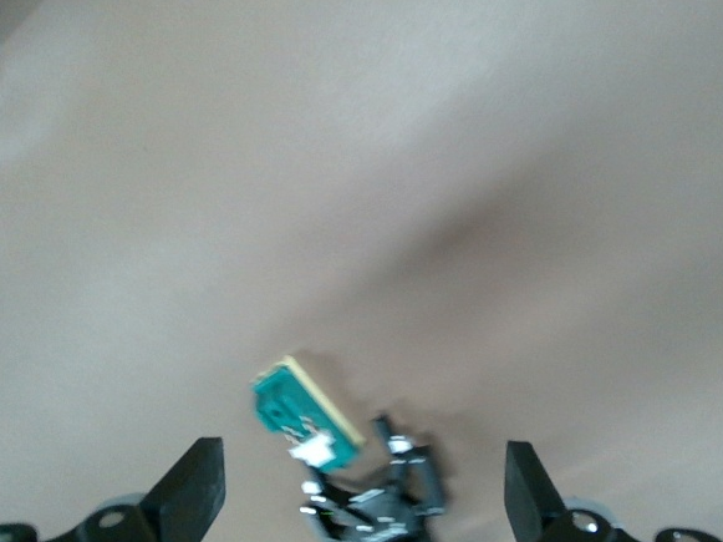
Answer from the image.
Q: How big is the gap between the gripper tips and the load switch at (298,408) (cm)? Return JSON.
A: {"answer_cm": 29.9}
